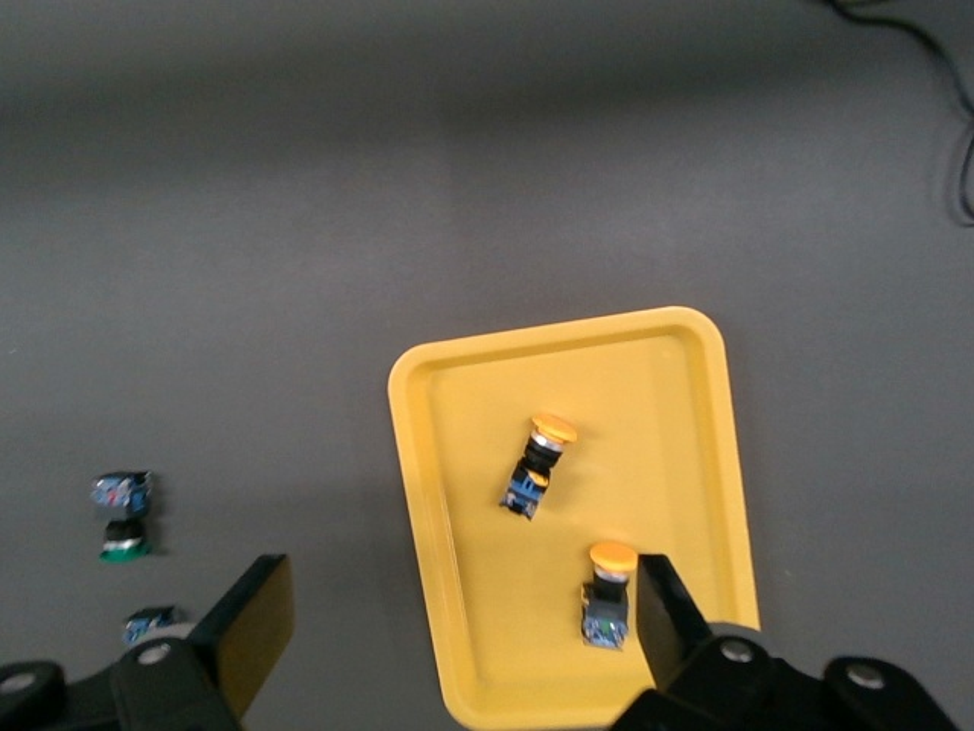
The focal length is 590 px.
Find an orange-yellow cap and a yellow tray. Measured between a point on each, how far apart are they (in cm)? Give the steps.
Orange-yellow cap: at (553, 427), depth ≈ 46.4 cm
Yellow tray: at (647, 480), depth ≈ 48.9 cm
Gap across the image ≈ 9.4 cm
Depth gap = 48.9 − 46.4 = 2.5 cm
Total distance = √(gap across the image² + depth gap²) = √(9.4² + 2.5²) = 9.7 cm
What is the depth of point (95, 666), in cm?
57.9
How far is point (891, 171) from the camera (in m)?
0.446
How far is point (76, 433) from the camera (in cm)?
55.8
